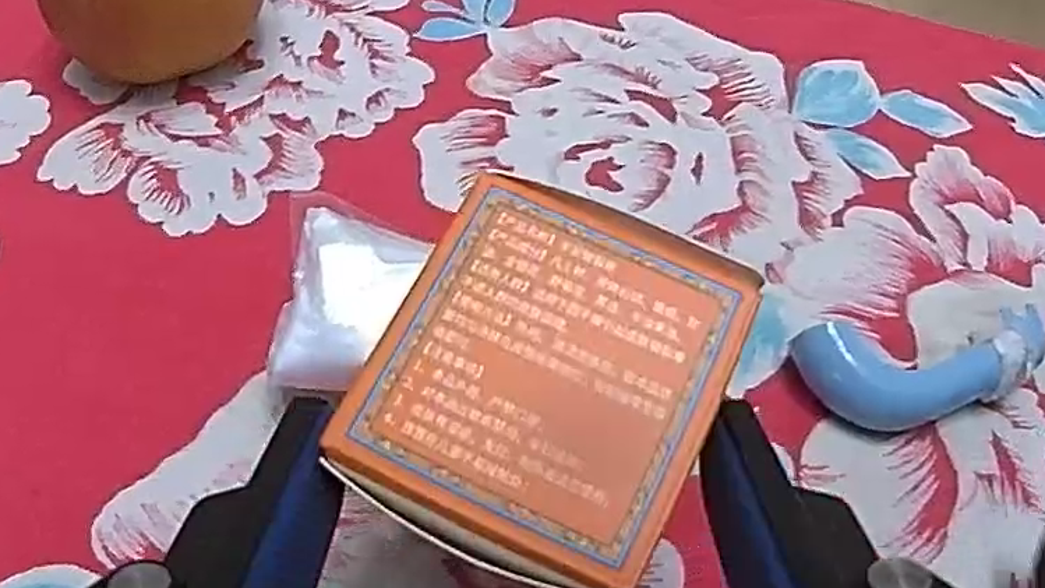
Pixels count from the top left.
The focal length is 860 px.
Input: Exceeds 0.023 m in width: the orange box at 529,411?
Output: yes
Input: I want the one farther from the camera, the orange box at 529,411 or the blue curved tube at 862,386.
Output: The blue curved tube is the farther one.
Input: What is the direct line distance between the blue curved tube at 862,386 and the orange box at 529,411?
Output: Roughly 10.8 cm.
